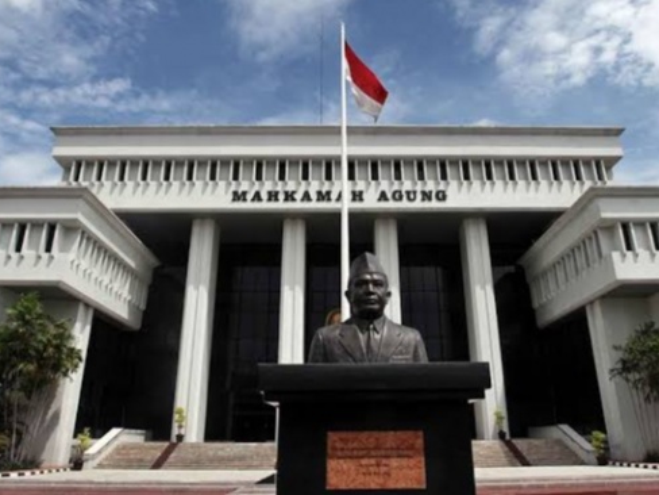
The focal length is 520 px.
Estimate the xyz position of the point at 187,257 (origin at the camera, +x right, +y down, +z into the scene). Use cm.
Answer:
(-1229, 87, 4548)

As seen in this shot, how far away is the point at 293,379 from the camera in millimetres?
6028

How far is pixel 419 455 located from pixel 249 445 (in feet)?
86.9

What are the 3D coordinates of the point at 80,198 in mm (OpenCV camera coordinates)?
(-13960, -2767, 29668)

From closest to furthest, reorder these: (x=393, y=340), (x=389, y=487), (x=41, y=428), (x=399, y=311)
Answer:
(x=389, y=487), (x=393, y=340), (x=41, y=428), (x=399, y=311)

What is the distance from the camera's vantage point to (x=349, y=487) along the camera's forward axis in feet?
19.3

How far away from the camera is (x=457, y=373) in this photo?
6.02 meters

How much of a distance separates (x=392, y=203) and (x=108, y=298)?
19.7m

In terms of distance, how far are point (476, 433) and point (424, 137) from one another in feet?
68.9

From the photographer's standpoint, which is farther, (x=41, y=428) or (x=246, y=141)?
(x=246, y=141)

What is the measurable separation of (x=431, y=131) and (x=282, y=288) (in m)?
15.8

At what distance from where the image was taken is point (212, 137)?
3866cm

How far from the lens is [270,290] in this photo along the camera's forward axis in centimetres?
4116

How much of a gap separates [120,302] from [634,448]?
105ft

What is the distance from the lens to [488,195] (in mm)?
36825

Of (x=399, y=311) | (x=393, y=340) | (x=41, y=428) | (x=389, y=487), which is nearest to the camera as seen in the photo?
(x=389, y=487)

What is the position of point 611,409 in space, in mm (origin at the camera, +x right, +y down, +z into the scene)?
(15383, 8812, 28174)

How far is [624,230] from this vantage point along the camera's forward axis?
2836cm

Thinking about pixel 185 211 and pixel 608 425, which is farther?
pixel 185 211

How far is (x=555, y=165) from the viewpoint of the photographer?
1497 inches

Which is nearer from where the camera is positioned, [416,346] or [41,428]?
[416,346]

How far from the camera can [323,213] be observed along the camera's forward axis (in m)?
37.0

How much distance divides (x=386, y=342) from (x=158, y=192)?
33.0 meters
